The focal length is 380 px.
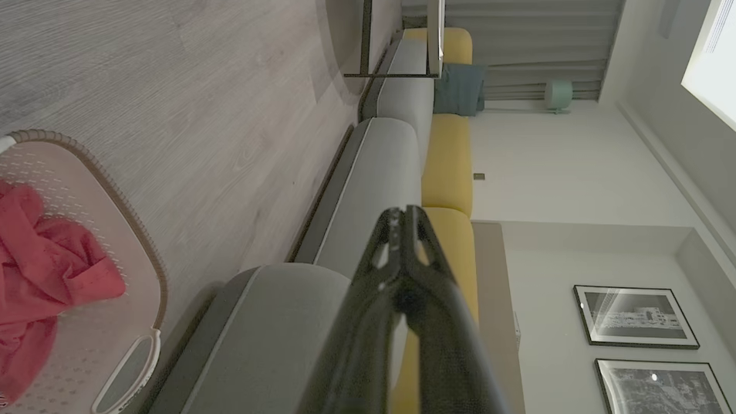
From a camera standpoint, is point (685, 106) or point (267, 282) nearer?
point (267, 282)

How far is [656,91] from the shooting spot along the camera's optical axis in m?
3.448

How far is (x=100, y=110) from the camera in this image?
584 millimetres

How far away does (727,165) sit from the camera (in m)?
2.425

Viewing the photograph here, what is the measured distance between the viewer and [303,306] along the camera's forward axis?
759mm

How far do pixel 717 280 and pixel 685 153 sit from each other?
1.516m

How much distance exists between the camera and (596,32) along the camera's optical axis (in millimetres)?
3655

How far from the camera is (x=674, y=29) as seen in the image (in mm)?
3141

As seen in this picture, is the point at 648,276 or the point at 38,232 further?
the point at 648,276

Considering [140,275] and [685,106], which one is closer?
[140,275]

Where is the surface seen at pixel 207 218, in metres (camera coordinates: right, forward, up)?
(-0.343, 0.857, -0.021)

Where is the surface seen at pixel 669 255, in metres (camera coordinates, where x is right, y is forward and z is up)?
(2.229, 2.564, -0.373)

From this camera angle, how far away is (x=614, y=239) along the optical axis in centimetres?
263.0

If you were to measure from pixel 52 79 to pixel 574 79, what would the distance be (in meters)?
4.629

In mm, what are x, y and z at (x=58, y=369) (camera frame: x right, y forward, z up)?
(-355, 477, -186)

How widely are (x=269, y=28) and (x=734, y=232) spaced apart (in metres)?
3.169

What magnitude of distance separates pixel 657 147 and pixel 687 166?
1.092ft

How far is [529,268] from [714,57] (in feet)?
7.883

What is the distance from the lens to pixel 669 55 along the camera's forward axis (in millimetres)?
3234

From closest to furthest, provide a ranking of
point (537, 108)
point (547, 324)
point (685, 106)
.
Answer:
point (547, 324) < point (685, 106) < point (537, 108)

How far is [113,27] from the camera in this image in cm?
58.8

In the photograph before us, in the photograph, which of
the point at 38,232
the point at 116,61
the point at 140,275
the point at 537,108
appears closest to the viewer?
the point at 38,232

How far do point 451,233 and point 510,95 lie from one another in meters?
2.827
